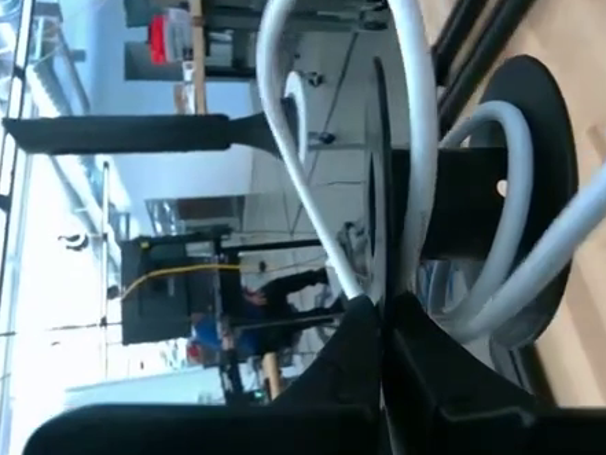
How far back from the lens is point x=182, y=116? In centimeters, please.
167.1 centimeters
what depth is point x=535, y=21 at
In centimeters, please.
35.2 centimeters
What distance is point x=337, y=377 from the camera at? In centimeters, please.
6.4 centimeters
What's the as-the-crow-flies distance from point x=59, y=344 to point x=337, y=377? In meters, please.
4.457 meters
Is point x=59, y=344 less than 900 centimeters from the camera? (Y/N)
Y
